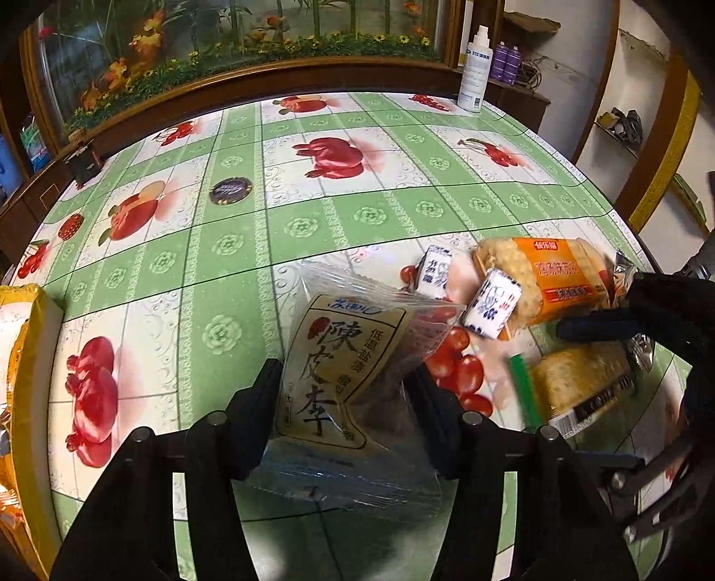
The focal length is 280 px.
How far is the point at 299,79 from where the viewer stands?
0.805 m

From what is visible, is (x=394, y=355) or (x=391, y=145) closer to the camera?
(x=394, y=355)

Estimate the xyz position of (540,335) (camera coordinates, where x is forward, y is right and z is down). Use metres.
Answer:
(0.137, 0.121, 0.026)

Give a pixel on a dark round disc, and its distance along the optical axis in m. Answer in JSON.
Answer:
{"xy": [230, 191], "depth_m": 0.209}

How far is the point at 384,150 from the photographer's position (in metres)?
0.251

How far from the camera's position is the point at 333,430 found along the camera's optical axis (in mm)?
83

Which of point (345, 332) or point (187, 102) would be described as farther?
point (187, 102)

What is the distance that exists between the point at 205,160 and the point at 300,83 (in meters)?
0.871

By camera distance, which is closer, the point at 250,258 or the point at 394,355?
the point at 394,355

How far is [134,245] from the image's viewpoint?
177 millimetres

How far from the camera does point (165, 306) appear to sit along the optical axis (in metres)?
0.145

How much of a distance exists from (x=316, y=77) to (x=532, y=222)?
40.15 inches

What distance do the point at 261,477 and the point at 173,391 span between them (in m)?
0.064

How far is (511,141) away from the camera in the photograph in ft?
1.015

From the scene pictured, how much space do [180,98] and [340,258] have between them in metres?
1.054

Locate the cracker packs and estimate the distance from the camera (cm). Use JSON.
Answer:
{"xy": [563, 277], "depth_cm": 13.7}

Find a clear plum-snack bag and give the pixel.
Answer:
(340, 358)

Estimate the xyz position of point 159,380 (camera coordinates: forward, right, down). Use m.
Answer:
(0.120, -0.100, 0.047)

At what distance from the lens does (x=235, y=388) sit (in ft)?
0.395

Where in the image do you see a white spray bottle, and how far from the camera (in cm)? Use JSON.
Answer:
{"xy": [474, 72], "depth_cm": 31.0}

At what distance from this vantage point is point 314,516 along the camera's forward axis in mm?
89
